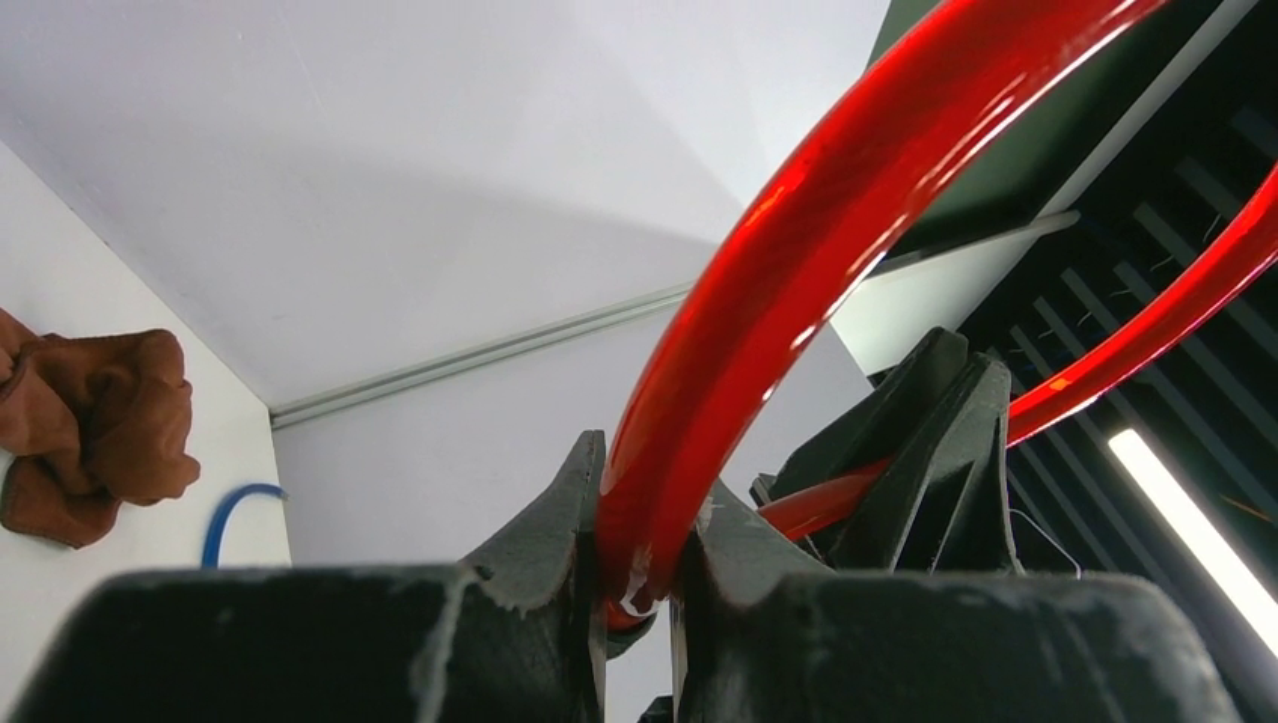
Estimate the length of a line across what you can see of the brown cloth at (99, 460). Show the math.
Actual span ≈ 14.6 cm
Opposite edges: (99, 338), (99, 538)
Span in the image = 538 − 338 = 200 px
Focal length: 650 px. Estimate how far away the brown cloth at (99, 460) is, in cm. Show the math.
Distance from the camera = focal length × actual span ÷ span in the image = 650 × 14.6 ÷ 200 = 47.5 cm
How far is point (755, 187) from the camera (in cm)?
103.8
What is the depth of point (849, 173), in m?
0.062
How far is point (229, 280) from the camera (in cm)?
77.1
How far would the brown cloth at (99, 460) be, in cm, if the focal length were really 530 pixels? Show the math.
Distance from the camera = focal length × actual span ÷ span in the image = 530 × 14.6 ÷ 200 = 38.7 cm
